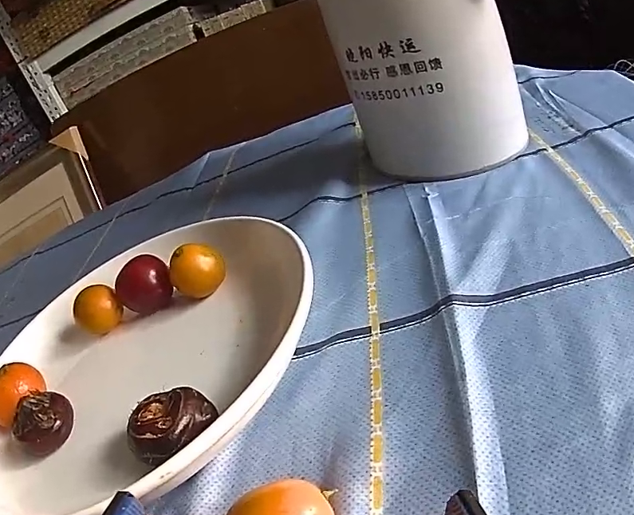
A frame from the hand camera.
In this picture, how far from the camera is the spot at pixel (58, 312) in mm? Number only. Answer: 353
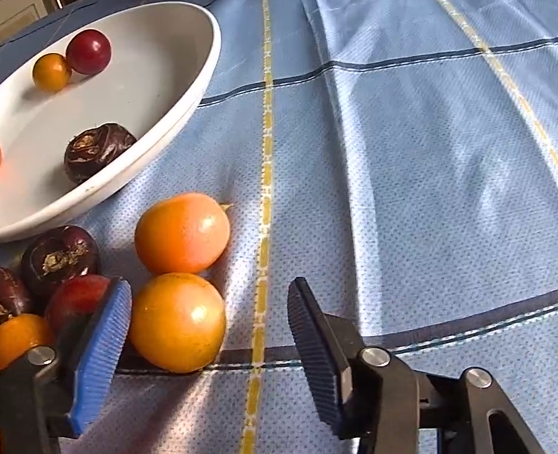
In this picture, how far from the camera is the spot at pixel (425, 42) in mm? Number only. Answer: 215
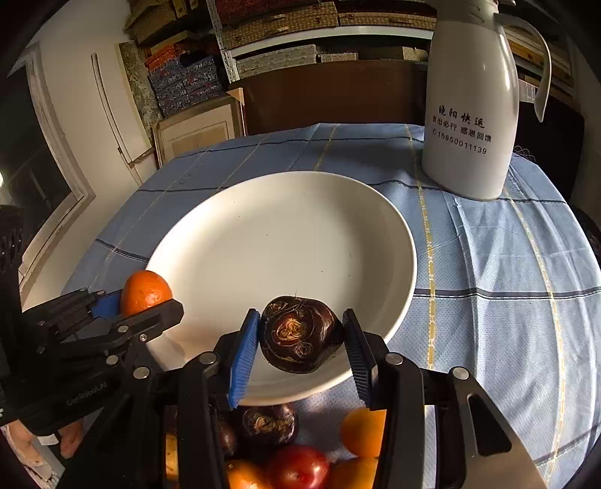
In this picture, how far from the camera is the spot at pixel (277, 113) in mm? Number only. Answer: 944
